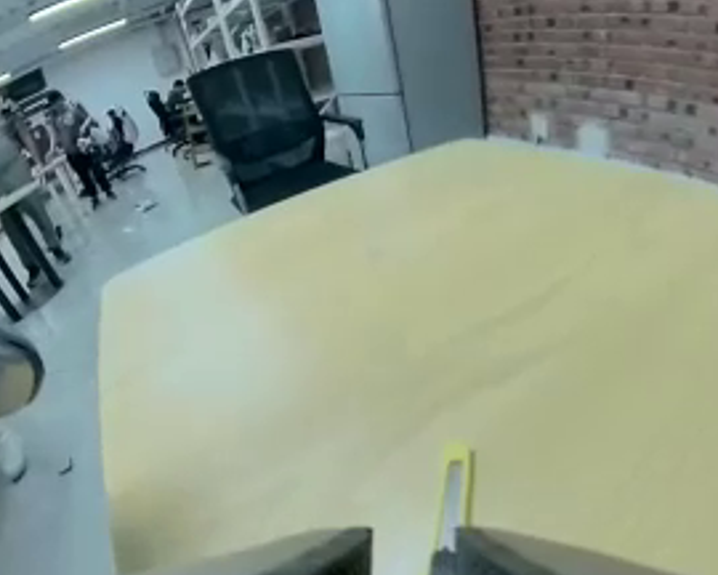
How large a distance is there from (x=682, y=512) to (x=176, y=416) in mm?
259

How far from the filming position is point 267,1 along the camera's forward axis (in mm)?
2757

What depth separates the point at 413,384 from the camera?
0.665 feet

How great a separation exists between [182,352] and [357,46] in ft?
5.768

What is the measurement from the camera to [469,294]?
10.27 inches

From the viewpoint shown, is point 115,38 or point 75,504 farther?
point 115,38

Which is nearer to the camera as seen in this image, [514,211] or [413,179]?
[514,211]

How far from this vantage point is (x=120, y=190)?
193.11 inches

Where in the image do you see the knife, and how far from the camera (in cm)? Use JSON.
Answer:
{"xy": [450, 509], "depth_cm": 14.0}

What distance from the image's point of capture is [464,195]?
1.372 feet

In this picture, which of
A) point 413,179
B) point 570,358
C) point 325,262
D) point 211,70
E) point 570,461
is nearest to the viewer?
point 570,461

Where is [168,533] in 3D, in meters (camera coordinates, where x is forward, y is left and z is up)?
(0.158, 0.090, -0.109)

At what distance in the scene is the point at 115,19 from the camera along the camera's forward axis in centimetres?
445.1

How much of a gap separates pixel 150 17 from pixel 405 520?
6.505m

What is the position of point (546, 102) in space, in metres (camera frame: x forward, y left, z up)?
(1.610, -0.813, 0.846)

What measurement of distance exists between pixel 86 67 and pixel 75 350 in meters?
4.642

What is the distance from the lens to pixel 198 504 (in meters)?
0.169

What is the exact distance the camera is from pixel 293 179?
163.9 cm
